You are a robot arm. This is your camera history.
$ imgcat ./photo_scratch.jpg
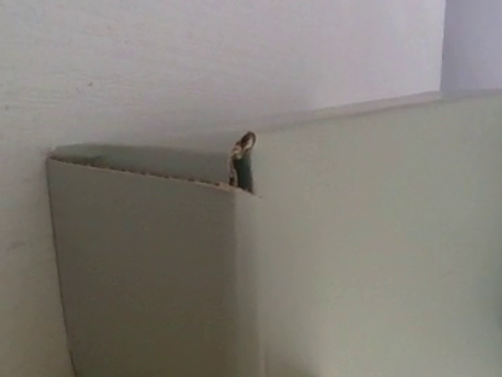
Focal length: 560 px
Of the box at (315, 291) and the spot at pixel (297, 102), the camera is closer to the box at (315, 291).
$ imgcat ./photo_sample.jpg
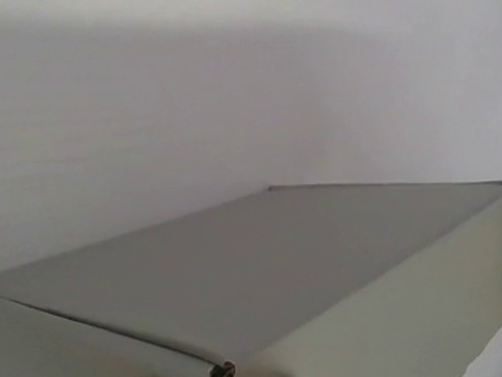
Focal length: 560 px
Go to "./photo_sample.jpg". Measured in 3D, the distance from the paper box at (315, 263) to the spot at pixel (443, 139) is 0.30 meters.
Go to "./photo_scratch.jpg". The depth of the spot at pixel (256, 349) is 0.07 meters.
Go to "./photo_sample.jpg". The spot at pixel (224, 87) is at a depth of 0.22 meters.
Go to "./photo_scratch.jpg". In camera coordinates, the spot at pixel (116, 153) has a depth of 0.08 meters.
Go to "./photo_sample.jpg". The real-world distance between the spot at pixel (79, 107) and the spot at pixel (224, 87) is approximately 0.07 meters.
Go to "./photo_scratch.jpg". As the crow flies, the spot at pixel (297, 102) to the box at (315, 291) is 0.13 meters.
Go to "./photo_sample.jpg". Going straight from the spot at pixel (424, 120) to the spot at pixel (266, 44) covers 0.17 meters.
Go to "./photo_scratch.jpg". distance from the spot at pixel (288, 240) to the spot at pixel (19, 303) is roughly 0.04 meters
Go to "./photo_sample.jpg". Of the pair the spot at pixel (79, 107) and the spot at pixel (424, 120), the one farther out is the spot at pixel (424, 120).
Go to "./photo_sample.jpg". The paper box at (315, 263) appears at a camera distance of 0.13 meters.
